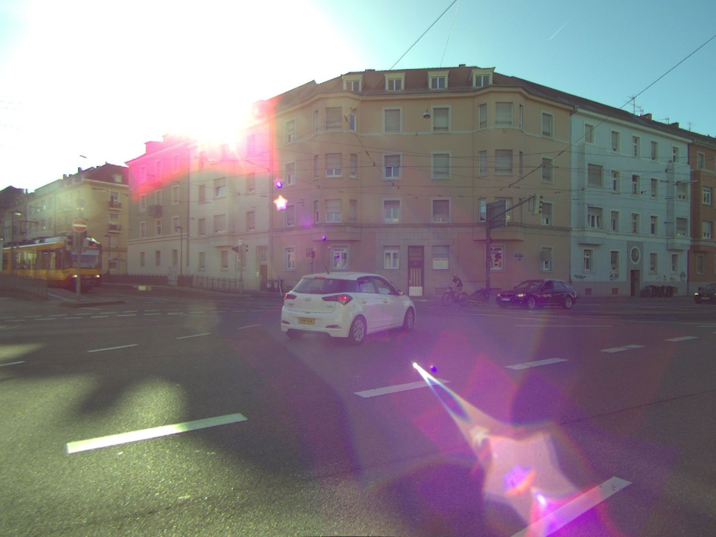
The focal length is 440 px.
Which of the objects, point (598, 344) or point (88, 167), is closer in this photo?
point (598, 344)

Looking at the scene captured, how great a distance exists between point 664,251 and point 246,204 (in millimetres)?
40286

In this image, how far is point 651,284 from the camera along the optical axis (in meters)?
40.9

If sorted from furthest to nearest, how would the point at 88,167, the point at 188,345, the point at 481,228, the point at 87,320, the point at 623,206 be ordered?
the point at 88,167, the point at 623,206, the point at 481,228, the point at 87,320, the point at 188,345

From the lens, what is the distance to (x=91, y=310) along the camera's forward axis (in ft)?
46.2

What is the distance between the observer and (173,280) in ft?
114

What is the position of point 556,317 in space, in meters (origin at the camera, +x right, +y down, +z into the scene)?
(6.27, 1.49, 13.97)

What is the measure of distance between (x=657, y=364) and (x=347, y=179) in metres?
28.1

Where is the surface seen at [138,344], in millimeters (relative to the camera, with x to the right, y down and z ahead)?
(-3953, 1313, 7873)

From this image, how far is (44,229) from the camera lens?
77.5 meters

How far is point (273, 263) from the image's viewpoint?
123 feet

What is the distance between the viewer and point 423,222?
33553 mm

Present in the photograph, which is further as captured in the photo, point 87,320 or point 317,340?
point 87,320

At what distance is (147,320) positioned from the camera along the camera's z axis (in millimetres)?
11542

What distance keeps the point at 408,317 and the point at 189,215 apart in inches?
1595

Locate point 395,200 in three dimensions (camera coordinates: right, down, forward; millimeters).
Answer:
(2902, -5040, 34053)

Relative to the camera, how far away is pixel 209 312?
13.7 meters

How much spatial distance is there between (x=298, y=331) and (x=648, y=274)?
43102 mm

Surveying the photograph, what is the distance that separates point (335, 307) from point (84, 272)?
26.6 metres

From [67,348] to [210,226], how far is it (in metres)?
37.0

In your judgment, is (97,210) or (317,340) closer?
(317,340)

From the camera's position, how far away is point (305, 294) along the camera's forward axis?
8.84 meters

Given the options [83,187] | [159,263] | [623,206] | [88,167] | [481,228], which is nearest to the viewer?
[481,228]
